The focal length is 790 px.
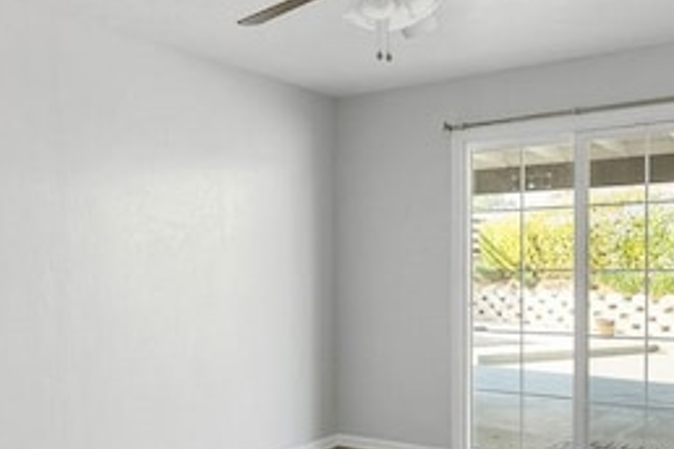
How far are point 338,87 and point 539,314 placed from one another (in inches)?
80.7

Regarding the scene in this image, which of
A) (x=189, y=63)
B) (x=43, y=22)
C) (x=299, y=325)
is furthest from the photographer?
(x=299, y=325)

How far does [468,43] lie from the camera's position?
455 centimetres

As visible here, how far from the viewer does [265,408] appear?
16.8ft

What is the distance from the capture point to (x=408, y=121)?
18.3 ft

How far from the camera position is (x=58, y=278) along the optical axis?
3784mm

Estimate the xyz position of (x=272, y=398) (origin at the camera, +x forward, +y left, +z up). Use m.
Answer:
(5.19, 0.44, -1.17)

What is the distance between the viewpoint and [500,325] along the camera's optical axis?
5.26 metres

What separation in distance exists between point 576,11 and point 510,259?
1745 mm

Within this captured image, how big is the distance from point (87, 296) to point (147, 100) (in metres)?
1.15

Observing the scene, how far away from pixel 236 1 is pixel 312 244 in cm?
227

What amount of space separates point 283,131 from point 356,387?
193 centimetres

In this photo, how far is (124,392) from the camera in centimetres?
410

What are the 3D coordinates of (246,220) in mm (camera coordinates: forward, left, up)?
(5041, 593, 16)

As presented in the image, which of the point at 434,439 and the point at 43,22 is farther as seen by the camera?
the point at 434,439

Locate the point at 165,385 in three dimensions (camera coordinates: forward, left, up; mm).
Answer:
(4370, 982, -919)

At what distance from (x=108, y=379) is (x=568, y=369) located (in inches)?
110

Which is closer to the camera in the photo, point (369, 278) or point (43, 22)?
point (43, 22)

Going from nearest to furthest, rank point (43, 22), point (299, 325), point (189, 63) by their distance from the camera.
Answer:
point (43, 22)
point (189, 63)
point (299, 325)

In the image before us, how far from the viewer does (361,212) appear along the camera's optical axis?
576cm

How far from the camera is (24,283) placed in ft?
11.9

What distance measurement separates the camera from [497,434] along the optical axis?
17.3 feet
